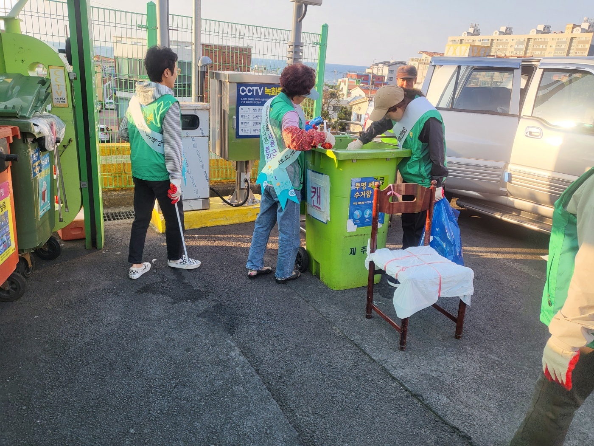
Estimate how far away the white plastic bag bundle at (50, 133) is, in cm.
339.1
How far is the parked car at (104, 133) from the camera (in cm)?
544.1
